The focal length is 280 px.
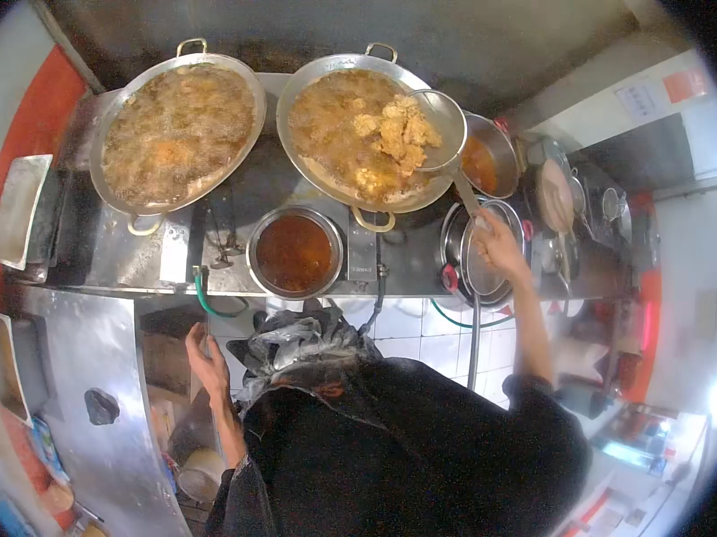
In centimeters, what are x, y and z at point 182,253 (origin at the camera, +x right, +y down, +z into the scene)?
(-47.7, -4.1, 63.4)

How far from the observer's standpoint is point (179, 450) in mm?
906

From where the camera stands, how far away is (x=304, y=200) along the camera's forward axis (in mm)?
780

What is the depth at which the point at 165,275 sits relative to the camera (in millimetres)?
620

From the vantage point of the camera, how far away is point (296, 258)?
73.1 centimetres

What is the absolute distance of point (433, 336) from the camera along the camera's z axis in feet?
5.473

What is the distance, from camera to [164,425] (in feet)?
2.947

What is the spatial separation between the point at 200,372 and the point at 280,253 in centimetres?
38.4

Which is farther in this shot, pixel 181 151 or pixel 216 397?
pixel 181 151

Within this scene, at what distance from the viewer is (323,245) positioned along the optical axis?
75.0cm

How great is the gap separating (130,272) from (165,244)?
7.30 inches

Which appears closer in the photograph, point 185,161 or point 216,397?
point 216,397

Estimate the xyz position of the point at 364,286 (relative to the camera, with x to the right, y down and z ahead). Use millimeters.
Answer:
(17, 50, 782)

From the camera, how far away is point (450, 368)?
1761 millimetres

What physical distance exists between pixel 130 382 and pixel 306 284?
0.542 metres

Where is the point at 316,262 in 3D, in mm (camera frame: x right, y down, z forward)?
(-113, -18, 738)

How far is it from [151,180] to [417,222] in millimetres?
741

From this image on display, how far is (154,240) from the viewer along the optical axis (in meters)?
0.661

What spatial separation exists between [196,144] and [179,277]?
36.0 cm

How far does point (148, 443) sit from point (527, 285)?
3.034 feet
